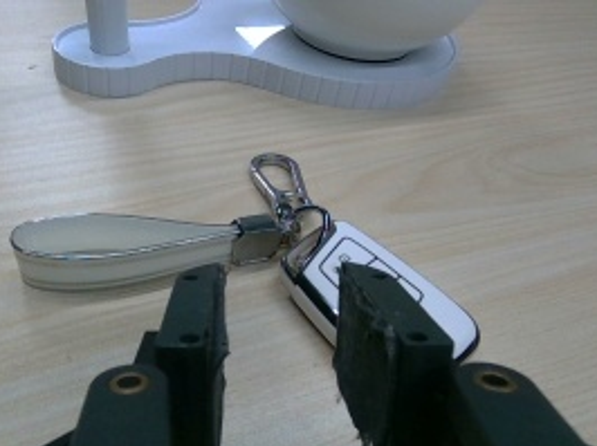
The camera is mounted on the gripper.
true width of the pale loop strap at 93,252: 20 mm
